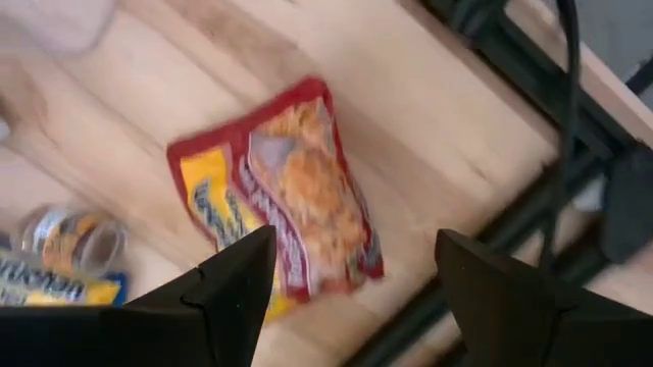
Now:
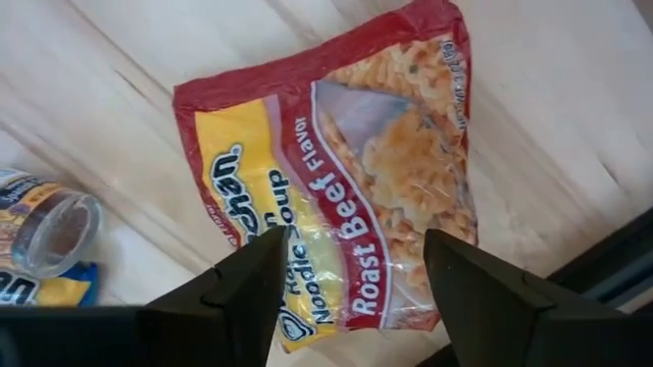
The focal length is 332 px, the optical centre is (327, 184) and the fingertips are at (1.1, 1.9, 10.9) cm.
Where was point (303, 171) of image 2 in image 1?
[245, 190]
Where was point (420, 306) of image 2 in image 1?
[328, 275]
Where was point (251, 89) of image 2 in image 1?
[213, 142]
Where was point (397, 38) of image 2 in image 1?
[293, 101]
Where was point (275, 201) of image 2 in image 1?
[231, 210]
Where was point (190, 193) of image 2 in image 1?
[181, 213]
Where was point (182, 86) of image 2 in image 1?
[171, 144]
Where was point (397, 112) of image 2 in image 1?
[293, 149]
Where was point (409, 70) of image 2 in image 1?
[298, 125]
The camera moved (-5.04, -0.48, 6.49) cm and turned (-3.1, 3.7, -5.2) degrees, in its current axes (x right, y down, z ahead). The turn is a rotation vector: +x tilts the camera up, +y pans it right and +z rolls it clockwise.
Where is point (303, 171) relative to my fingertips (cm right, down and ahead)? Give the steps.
Same point in image 1: (245, 190)
Lens distortion: small
Corrected for the turn = (245, 190) rotated by (3.1, -3.7, 5.2) degrees = (222, 163)
Parallax in x = 222 − 303 = -81 px
Pixels from centre = 222 − 327 = -105 px
Depth = (focal length × move right − pixels from centre × move ahead) / parallax = (332 × (-5.04) − (-105) × 6.49) / (-81) = (-1673.28 − (-681.45)) / (-81) = -991.83 / (-81) = 12.2 cm
Right of the camera = (x − centre x) × depth / focal length = (303 − 327) × 12.2 / 332 = -0.9 cm
Down from the camera = (y − centre y) × depth / focal length = (171 − 184) × 12.2 / 332 = -0.5 cm
Offset = (right, down, depth) − fingertips = (-0.9, -0.5, 12.2) − (1.1, 1.9, 10.9) = (-2.0, -2.4, 1.3) cm
Is that point where the fingertips would close? no
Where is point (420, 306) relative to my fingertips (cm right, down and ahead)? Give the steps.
Same point in image 1: (328, 275)
Lens distortion: small
Corrected for the turn = (328, 275) rotated by (3.1, -3.7, 5.2) degrees = (299, 255)
Parallax in x = 299 − 420 = -121 px
Pixels from centre = 299 − 327 = -28 px
Depth = (focal length × move right − pixels from centre × move ahead) / parallax = (332 × (-5.04) − (-28) × 6.49) / (-121) = (-1673.28 − (-181.72)) / (-121) = -1491.56 / (-121) = 12.3 cm
Right of the camera = (x − centre x) × depth / focal length = (420 − 327) × 12.3 / 332 = 3.4 cm
Down from the camera = (y − centre y) × depth / focal length = (306 − 184) × 12.3 / 332 = 4.5 cm
Offset = (right, down, depth) − fingertips = (3.4, 4.5, 12.3) − (1.1, 1.9, 10.9) = (2.3, 2.6, 1.4) cm
Is that point where the fingertips would close? no
